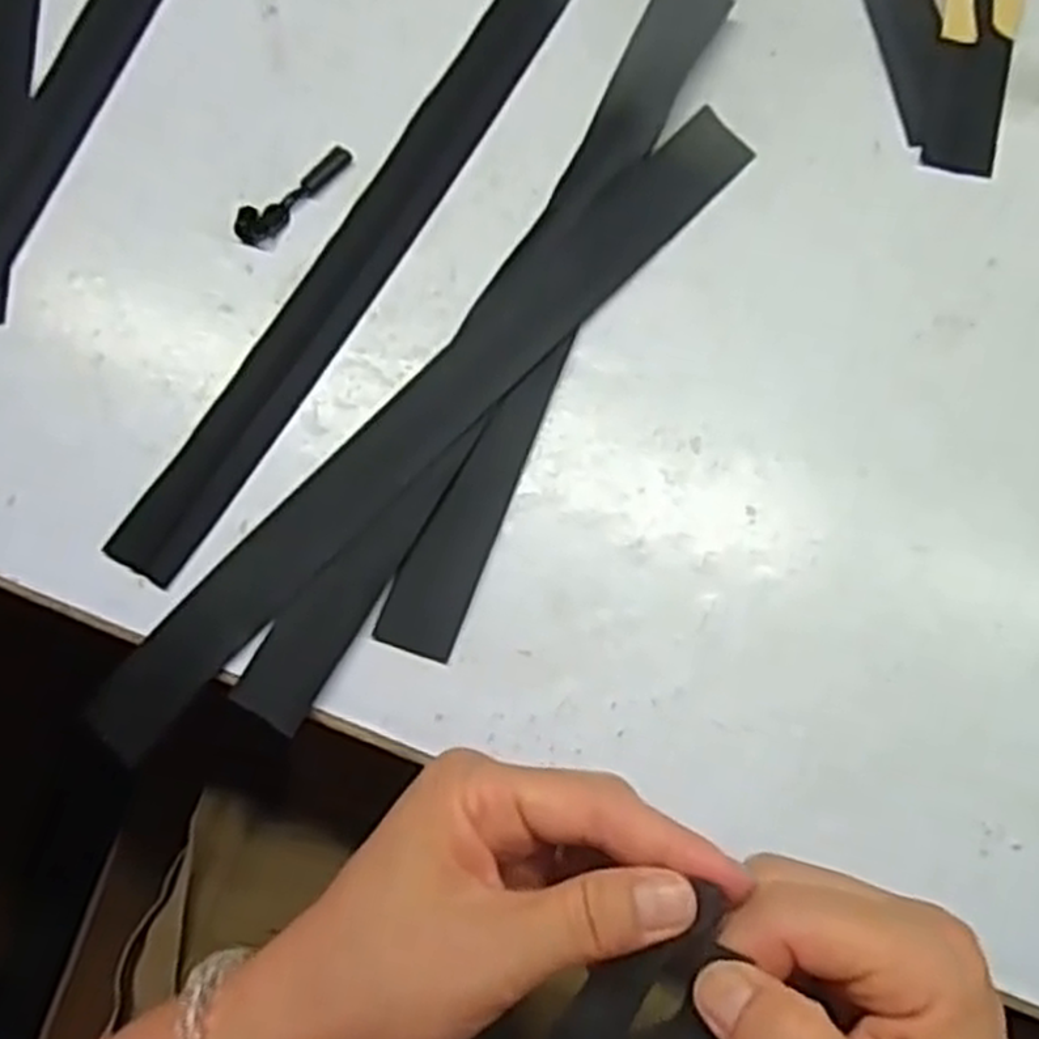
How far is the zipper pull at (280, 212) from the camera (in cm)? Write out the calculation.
Edges: (234, 234), (352, 157)
True size: about 5.9 cm
Size in pixels = sqrt((352 - 234)^2 + (234 - 157)^2) = 141 px
Focal length: about 1000 px
Distance = focal length * true size / size in pixels = 1000 * 5.9 / 141 = 41.8 cm
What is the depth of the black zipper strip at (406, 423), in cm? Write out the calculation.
Edges: (743, 141), (135, 761)
True size: about 34.8 cm
Size in pixels = sqrt((743 - 135)^2 + (761 - 141)^2) = 868 px
Distance = focal length * true size / size in pixels = 1000 * 34.8 / 868 = 40.1 cm
